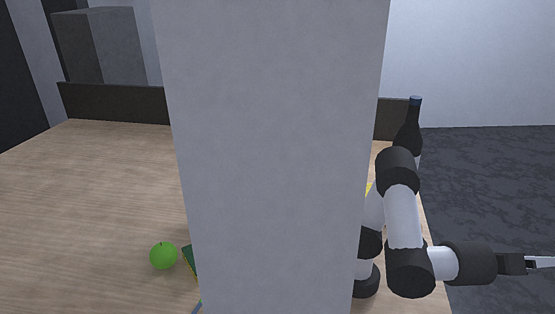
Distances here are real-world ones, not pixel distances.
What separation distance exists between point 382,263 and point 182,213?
0.532 meters

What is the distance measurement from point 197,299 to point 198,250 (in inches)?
14.26

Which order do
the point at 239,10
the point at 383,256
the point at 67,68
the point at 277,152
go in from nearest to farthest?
the point at 239,10 < the point at 277,152 < the point at 383,256 < the point at 67,68

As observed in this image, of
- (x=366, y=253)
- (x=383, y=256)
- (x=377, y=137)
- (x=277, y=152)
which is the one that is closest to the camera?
(x=277, y=152)

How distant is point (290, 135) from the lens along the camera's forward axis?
33.1 cm

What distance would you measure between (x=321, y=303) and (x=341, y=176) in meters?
0.196

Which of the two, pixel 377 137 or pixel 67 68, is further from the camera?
pixel 67 68

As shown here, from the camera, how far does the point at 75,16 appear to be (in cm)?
161.2

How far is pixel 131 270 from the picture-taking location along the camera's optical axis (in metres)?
0.764

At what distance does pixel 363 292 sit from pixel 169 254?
0.414 metres

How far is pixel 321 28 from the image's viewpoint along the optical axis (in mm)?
286

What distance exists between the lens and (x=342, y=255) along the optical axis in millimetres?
412

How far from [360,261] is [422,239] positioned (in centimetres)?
16.0

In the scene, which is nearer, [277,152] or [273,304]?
[277,152]

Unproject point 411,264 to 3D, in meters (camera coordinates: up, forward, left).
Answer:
(-0.154, 0.490, -0.192)

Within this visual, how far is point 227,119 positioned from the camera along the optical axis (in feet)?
1.040

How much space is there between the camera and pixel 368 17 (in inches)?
11.24

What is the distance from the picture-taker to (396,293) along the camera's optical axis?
520mm

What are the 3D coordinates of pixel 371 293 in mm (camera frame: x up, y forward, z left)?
(-272, 684, -187)

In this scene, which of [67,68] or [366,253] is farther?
[67,68]

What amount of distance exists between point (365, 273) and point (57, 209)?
0.850 m

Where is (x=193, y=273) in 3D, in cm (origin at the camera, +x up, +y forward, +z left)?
(-24.9, 73.1, 17.9)

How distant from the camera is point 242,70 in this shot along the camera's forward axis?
297 millimetres
